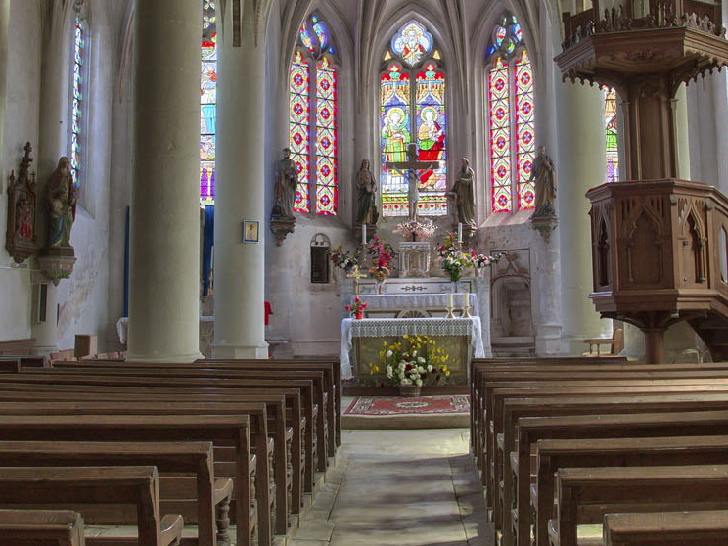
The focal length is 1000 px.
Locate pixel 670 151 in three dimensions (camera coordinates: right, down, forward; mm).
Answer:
(3117, -1237, 9926)

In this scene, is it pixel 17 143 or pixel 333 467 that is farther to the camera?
pixel 17 143

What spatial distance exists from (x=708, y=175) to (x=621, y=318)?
11.4 m

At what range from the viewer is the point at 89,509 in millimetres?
3971

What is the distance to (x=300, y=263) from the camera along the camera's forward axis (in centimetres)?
2284

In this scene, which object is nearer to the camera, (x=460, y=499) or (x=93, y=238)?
(x=460, y=499)

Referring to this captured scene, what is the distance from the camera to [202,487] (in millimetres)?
3523

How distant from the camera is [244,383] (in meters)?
7.22

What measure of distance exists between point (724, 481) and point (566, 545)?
0.48 m

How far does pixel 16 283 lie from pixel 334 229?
8.66 m

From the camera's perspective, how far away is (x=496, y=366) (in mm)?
8607

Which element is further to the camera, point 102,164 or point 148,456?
point 102,164

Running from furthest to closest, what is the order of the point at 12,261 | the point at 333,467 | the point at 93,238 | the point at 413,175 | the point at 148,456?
the point at 413,175 → the point at 93,238 → the point at 12,261 → the point at 333,467 → the point at 148,456

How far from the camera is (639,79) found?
32.5ft

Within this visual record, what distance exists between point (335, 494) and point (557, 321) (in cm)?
1457

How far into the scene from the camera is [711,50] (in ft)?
30.1

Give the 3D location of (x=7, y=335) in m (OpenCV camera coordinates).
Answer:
(-5.70, 0.97, 16.33)

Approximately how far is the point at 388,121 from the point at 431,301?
776 cm

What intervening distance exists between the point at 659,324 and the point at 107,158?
1480 cm

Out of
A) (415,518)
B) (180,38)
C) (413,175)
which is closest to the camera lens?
(415,518)

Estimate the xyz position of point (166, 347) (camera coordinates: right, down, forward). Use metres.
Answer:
(-2.12, 0.79, 10.95)

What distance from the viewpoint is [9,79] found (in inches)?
637

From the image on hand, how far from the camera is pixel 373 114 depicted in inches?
964
